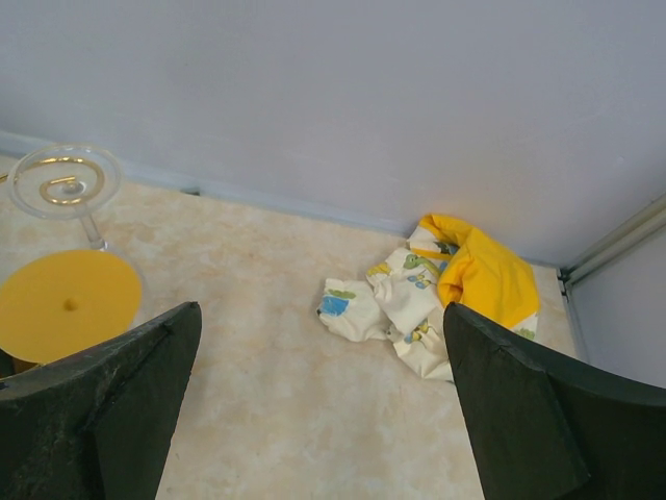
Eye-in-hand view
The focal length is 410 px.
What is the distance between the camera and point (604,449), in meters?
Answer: 0.06 meters
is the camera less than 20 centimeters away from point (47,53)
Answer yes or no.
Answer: no
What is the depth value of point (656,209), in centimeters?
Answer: 56 centimeters
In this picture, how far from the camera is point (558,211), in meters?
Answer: 0.61 meters
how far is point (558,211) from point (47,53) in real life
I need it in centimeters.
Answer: 70 centimeters
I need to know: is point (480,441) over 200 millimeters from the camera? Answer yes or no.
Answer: no
